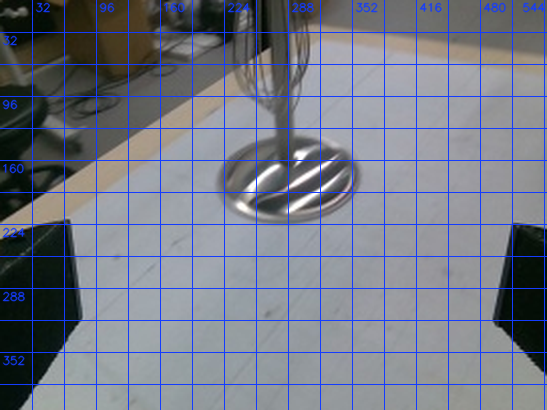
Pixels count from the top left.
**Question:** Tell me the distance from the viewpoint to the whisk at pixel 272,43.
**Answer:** 0.37 metres.

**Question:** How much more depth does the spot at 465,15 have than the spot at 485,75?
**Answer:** 1.82 metres.

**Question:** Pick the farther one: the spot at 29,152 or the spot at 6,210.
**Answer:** The spot at 29,152.

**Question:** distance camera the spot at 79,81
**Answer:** 2.19 metres.

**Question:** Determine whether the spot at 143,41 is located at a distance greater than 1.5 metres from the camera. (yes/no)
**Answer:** Yes.

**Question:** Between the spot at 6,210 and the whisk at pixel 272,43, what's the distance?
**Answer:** 1.35 metres.

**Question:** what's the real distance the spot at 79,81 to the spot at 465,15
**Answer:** 2.06 metres.

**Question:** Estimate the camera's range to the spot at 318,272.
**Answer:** 0.36 metres.

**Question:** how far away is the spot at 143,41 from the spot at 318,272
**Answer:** 2.12 metres.

